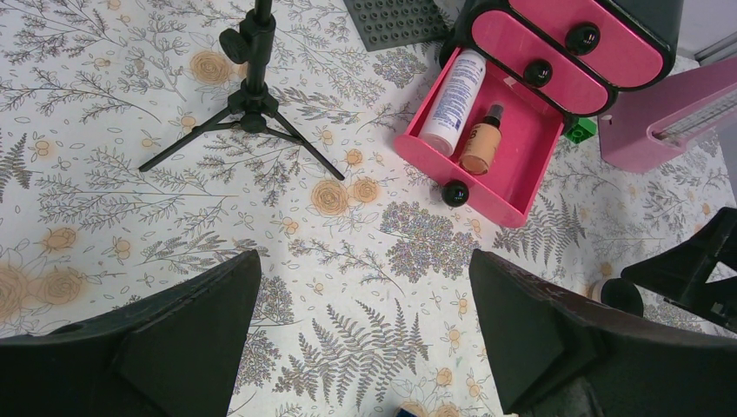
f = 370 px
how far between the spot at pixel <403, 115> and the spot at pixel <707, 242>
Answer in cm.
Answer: Approximately 33.3 centimetres.
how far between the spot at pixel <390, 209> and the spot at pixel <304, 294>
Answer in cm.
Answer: Approximately 13.1 centimetres.
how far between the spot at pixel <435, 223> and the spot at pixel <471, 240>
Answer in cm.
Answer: Approximately 5.0 centimetres.
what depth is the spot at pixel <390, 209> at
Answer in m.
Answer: 0.415 metres from the camera.
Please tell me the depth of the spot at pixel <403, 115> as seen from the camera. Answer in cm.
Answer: Its depth is about 45.3 centimetres.
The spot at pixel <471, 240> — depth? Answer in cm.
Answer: It's about 44.1 centimetres away.
